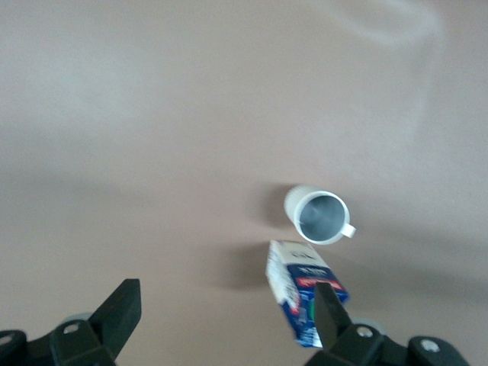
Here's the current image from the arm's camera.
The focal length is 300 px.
How far apart sideways are the gripper tips and the cup at (317, 213), and in what direction? I need it in m. Digits only. Use signs: + is left.
Answer:
-0.142
Estimate how far the carton at (295, 267) sits to the left or right of the gripper tips. I need it in m. Digits only. Positive means left.
Answer:
-0.082
Compute the distance along the gripper's forward axis from the finger tips to the carton at (295, 267). I need it in m. Digits only.
Answer:
0.267
Would the cup at (317, 213) remain out ahead of the end effector after it moves 0.8 m forward?
Answer:
no
